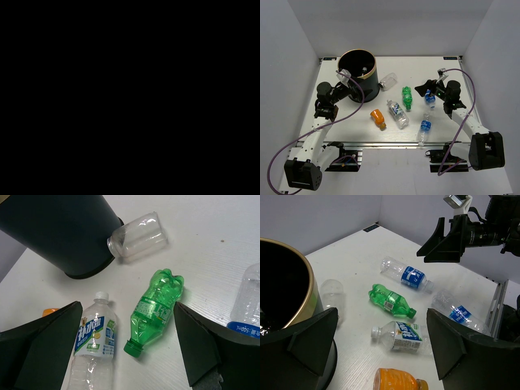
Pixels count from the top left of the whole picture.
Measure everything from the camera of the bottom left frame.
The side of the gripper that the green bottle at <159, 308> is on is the right.
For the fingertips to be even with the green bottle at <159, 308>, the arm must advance 7 cm.
